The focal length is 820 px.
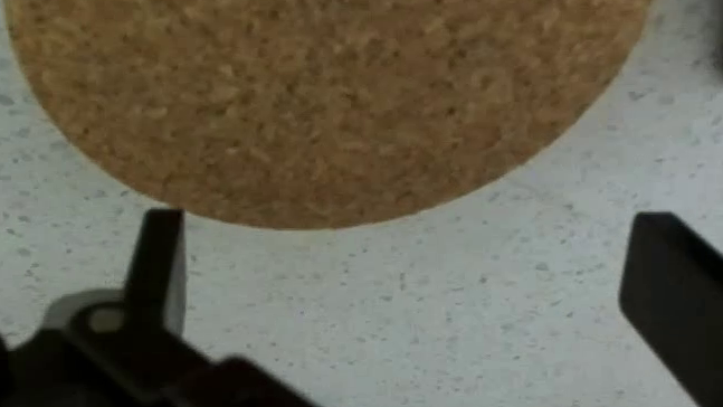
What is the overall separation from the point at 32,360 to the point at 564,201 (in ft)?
0.538

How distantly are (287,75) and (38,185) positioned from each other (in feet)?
0.313

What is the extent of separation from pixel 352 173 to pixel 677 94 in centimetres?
9.2

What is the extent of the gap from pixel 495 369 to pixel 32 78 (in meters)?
0.213

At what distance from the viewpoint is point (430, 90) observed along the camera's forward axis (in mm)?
153

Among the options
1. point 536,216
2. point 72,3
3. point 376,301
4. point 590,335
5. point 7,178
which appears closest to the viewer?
point 72,3

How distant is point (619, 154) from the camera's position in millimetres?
226

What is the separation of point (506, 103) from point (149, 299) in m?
0.077

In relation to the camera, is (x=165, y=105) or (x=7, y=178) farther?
(x=7, y=178)

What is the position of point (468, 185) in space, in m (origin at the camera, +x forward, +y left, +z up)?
(0.178, -0.022, 0.004)

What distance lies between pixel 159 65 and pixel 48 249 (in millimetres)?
109

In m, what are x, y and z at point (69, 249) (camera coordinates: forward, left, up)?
(0.227, 0.084, -0.014)

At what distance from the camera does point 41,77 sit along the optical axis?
14.1 centimetres

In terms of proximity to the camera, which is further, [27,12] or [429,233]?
[429,233]

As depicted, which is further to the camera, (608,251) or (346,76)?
(608,251)

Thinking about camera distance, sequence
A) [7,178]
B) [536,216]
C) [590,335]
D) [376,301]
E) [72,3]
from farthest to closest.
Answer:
[590,335] → [376,301] → [536,216] → [7,178] → [72,3]

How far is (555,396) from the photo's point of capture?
32.6 cm

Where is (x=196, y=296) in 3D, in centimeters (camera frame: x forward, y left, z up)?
(25.3, 5.2, -2.9)

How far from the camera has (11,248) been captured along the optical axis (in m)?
0.224

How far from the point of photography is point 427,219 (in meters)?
0.237

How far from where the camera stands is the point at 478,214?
0.237 m

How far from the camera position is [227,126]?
0.501ft

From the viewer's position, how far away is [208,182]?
16.5 centimetres
